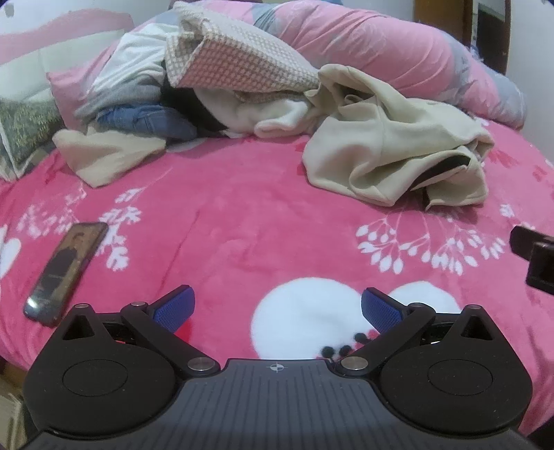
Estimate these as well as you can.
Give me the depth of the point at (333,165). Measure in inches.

Roughly 13.6 inches.

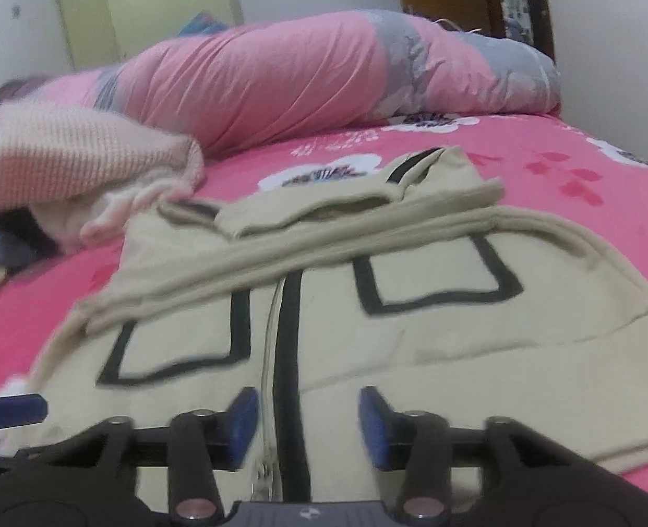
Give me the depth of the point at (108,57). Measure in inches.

Roughly 71.8 inches.

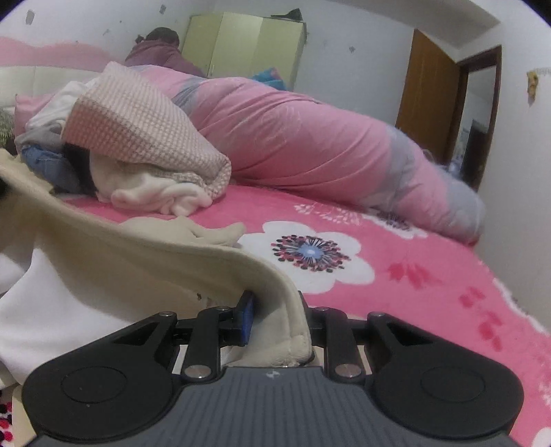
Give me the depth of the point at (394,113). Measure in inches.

Roughly 81.2 inches.

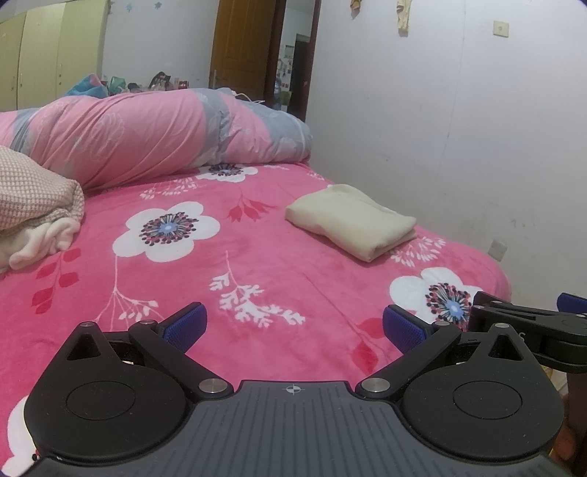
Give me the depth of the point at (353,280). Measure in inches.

Roughly 18.6 inches.

